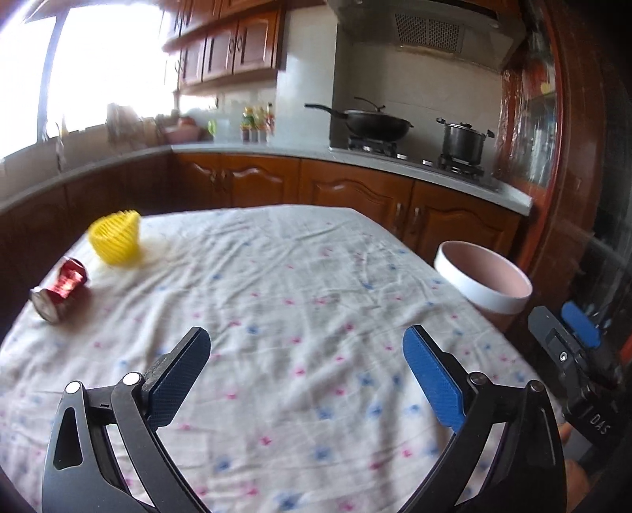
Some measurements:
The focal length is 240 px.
- which nearer the point at 166,309 or the wok at 373,124: The point at 166,309
- camera-to-counter at 355,157 distance: 81.0 centimetres
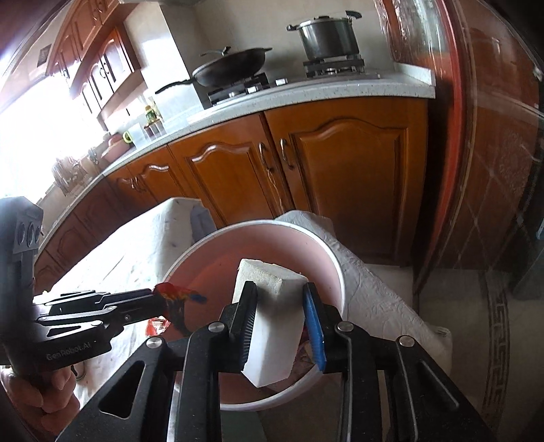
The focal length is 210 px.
- which nearer the point at 392,163 or the white foam block at 272,326: The white foam block at 272,326
- camera-to-black pan at 231,66 distance: 59.5 centimetres
